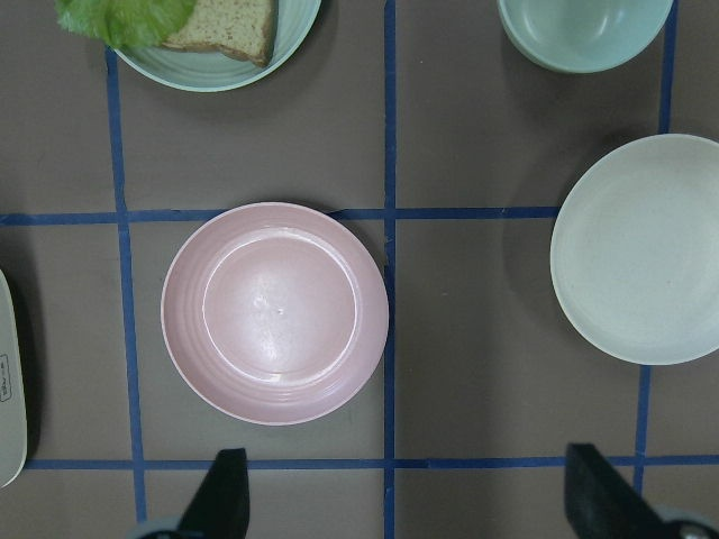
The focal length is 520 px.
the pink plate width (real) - 20 cm
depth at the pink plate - 49 cm
